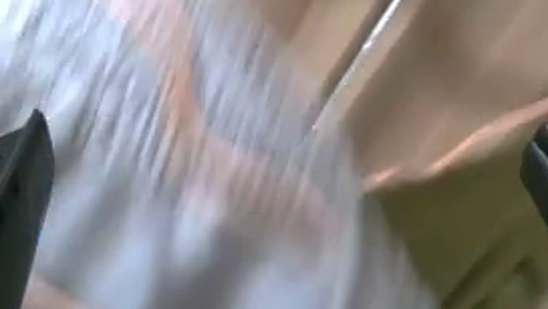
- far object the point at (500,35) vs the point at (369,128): The point at (369,128)
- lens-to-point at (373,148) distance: 0.843 m
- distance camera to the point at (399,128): 0.806 m
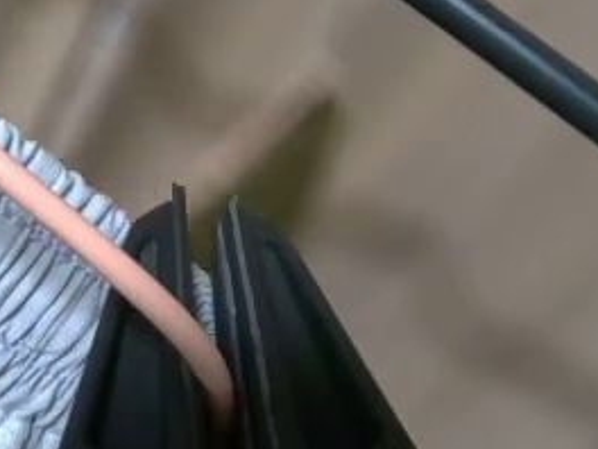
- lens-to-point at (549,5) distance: 0.630 m
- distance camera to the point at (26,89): 0.746 m
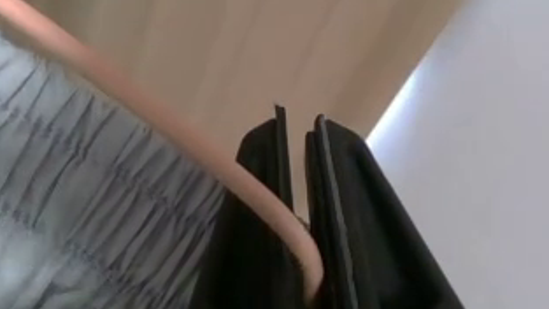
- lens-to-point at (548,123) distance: 0.835 m
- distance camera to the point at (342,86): 1.103 m
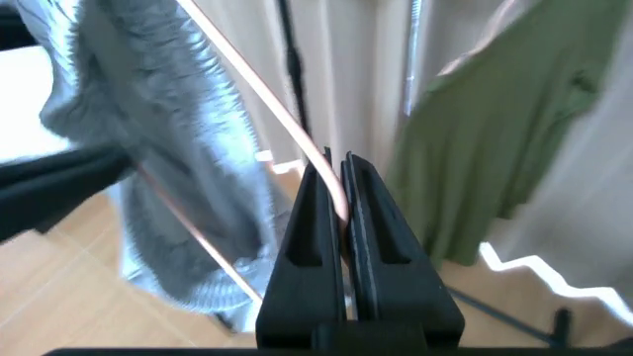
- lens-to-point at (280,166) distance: 1.416 m
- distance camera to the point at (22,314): 1.295 m
